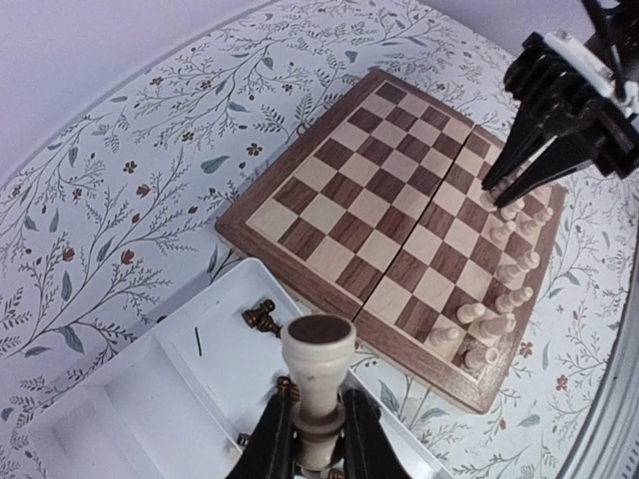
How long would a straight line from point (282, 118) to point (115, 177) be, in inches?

7.9 inches

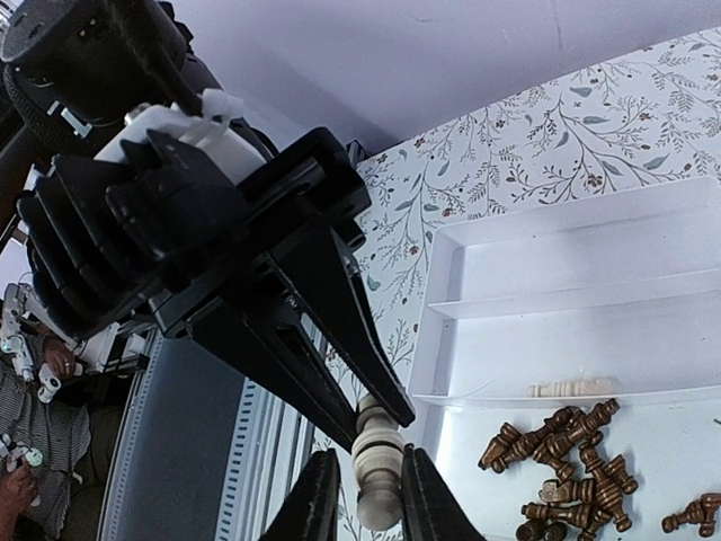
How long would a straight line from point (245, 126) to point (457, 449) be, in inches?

10.5 inches

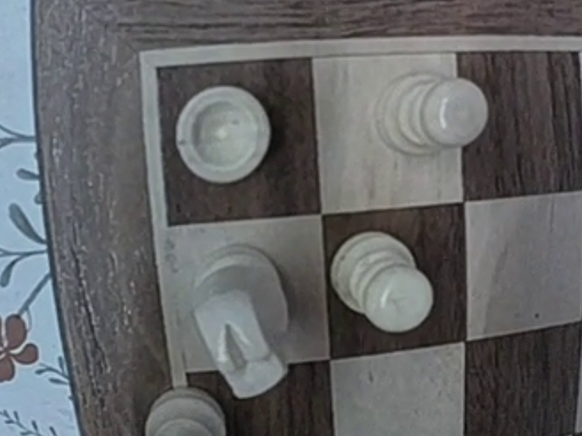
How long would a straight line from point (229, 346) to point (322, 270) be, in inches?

1.6 inches

